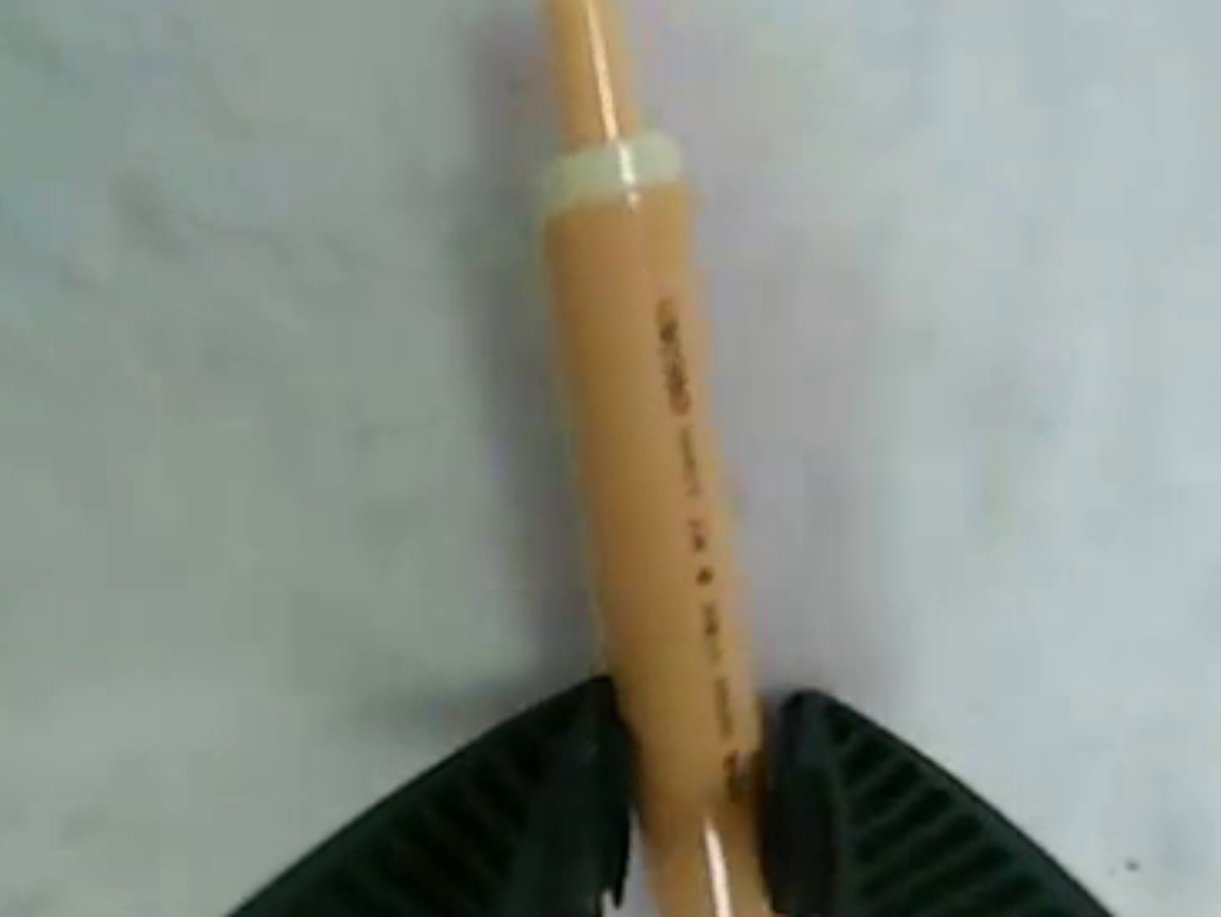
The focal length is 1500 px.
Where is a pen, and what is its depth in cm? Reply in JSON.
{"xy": [637, 416], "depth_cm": 12.2}
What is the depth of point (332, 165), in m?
0.117
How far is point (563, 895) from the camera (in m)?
0.114
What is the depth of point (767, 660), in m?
0.131
